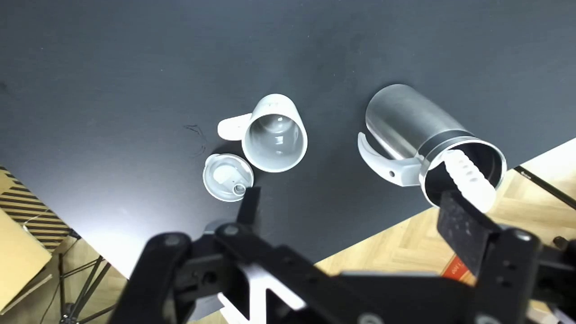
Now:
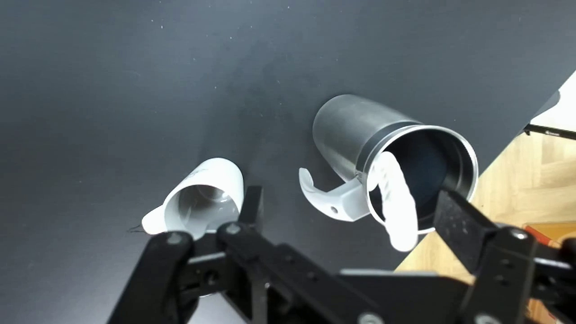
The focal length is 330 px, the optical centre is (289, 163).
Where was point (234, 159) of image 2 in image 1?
[296, 102]
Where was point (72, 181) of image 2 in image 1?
[157, 68]
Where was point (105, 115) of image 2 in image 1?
[207, 23]
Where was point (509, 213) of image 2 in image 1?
hidden
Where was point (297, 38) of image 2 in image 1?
[390, 23]
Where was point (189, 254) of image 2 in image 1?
on the gripper
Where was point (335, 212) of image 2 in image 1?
[392, 176]
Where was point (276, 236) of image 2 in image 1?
[301, 175]
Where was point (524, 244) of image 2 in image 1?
on the gripper
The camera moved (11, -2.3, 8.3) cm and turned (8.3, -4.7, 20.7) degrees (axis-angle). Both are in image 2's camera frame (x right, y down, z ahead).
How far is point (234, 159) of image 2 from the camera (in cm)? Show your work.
Same point in image 1: (296, 102)
Lens distortion: small
With the camera's turn undone = (296, 102) rotated by (-8.3, 4.7, -20.7) degrees = (309, 146)
Shift in x = 309 - 234 = 75 px
Pixels from centre = 309 - 289 = 20 px
Depth = (focal length * move right - pixels from centre * move ahead) / shift = (330 * 11 - 20 * 8.3) / 75 = (3630 - 166) / 75 = 3464 / 75 = 46.2 cm
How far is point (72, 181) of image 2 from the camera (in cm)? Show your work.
Same point in image 1: (157, 68)
Lens distortion: small
With the camera's turn undone = (157, 68) rotated by (-8.3, 4.7, -20.7) degrees = (174, 164)
Shift in x = 174 - 72 = 102 px
Pixels from centre = 174 - 289 = -115 px
Depth = (focal length * move right - pixels from centre * move ahead) / shift = (330 * 11 - (-115) * 8.3) / 102 = (3630 - (-954.5)) / 102 = 4584.5 / 102 = 44.9 cm
